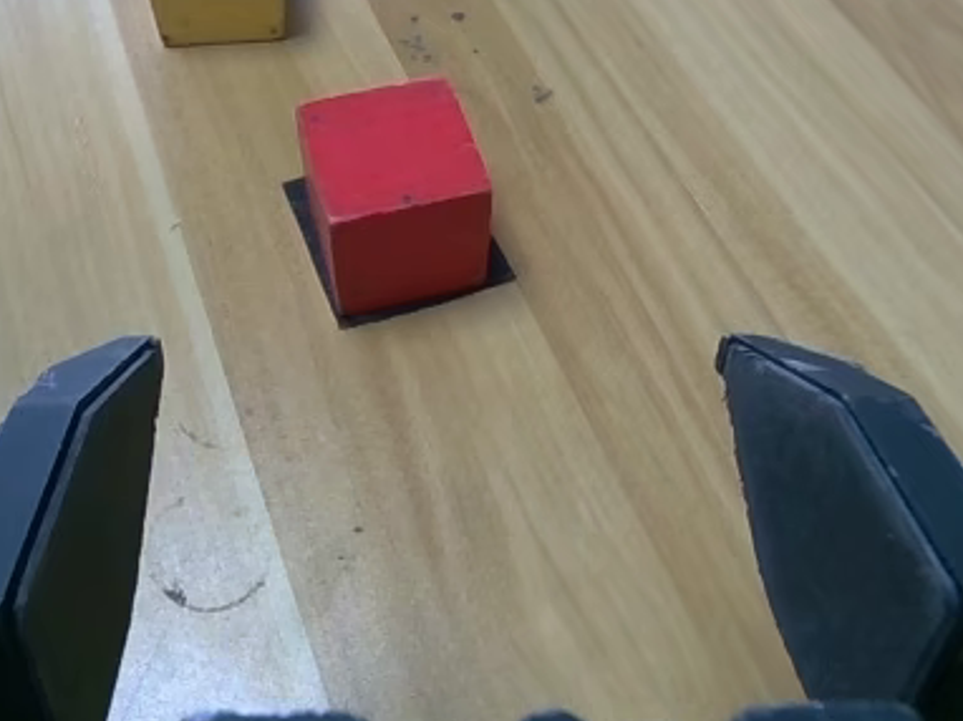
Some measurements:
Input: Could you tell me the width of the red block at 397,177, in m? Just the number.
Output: 0.041
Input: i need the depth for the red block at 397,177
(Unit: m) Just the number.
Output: 0.236
